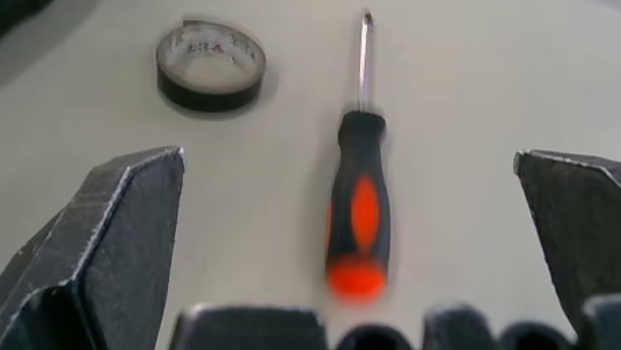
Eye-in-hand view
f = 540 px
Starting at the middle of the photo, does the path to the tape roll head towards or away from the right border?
away from
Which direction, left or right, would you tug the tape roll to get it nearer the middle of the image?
right
